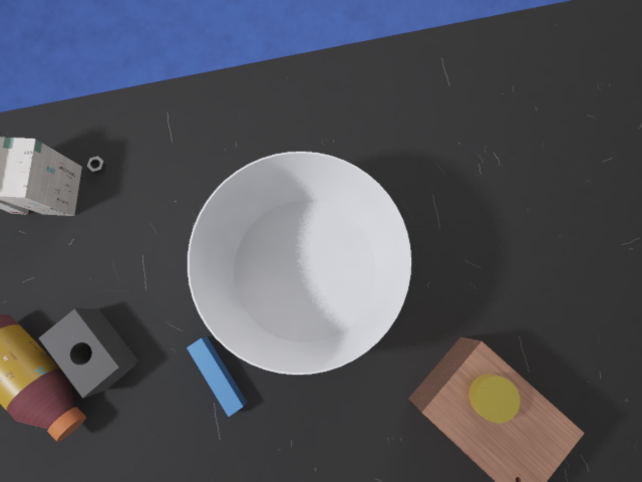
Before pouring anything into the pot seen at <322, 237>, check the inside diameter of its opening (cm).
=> 18.6 centimeters
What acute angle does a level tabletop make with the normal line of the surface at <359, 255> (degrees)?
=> 90 deg
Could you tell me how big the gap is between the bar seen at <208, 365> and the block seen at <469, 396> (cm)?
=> 16.7 centimeters
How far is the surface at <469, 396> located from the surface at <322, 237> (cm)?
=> 21.1 centimeters
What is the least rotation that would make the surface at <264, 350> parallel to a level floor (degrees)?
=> 80 deg
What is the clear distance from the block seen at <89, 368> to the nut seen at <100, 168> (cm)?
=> 15.1 centimeters
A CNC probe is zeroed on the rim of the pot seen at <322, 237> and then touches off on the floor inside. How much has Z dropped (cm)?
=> 10.1 centimeters
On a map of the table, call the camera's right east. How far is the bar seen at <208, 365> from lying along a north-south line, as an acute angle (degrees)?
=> 31 deg
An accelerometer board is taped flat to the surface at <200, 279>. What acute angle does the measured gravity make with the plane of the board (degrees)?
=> 3 deg
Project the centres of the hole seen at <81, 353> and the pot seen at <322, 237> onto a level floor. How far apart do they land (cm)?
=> 22.7 centimeters
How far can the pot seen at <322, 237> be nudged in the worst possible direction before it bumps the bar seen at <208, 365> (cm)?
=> 4.0 centimeters
